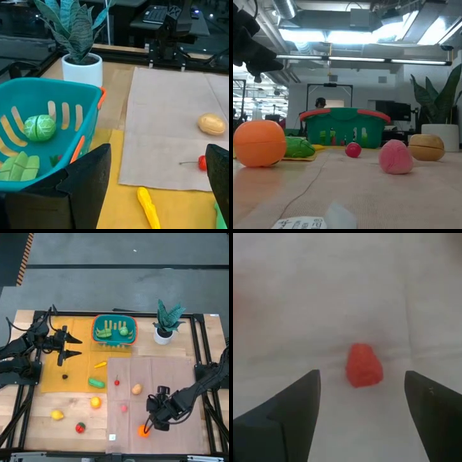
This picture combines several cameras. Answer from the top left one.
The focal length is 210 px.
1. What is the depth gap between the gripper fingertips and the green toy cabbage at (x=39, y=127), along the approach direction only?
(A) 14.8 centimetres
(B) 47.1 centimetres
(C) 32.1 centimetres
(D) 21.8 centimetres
D
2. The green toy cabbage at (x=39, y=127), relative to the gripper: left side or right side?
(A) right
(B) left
B
